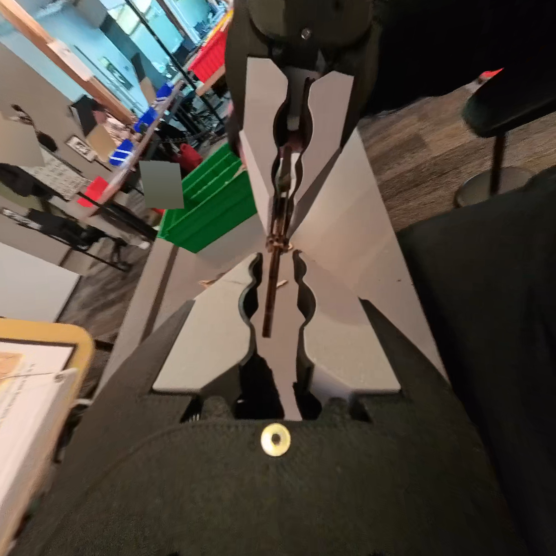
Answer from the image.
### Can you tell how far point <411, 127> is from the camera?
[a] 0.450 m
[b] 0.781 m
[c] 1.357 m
[c] 1.357 m

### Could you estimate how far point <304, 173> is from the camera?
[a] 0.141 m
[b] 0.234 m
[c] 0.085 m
[a] 0.141 m

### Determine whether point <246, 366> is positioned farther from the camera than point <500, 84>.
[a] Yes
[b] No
[b] No

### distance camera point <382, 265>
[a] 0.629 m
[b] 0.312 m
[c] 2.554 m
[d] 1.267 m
[b] 0.312 m

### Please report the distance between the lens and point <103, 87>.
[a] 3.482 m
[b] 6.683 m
[a] 3.482 m

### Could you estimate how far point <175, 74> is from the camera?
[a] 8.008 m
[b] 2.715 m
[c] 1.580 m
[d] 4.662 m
[d] 4.662 m

